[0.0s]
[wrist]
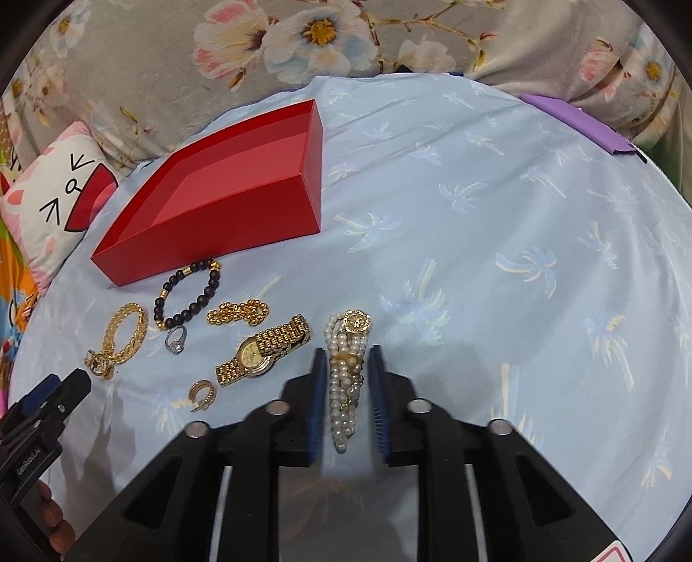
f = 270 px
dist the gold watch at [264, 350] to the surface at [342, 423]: 5.3 cm
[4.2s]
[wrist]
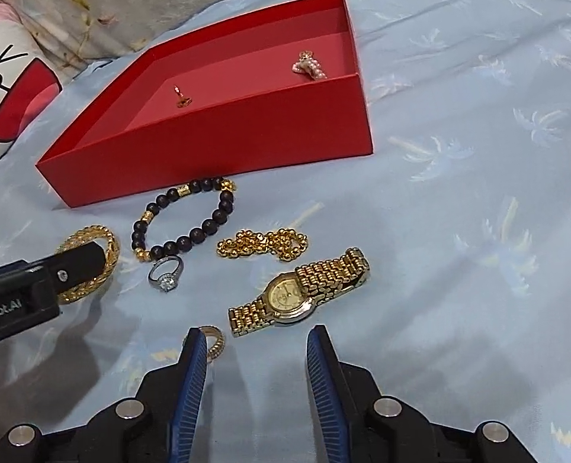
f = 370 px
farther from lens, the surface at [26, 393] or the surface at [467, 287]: The surface at [26, 393]
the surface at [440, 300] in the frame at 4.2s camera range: 12.9 cm
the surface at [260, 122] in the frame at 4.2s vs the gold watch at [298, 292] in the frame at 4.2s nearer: The gold watch at [298, 292] in the frame at 4.2s
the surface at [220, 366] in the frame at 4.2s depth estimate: 13.7 cm
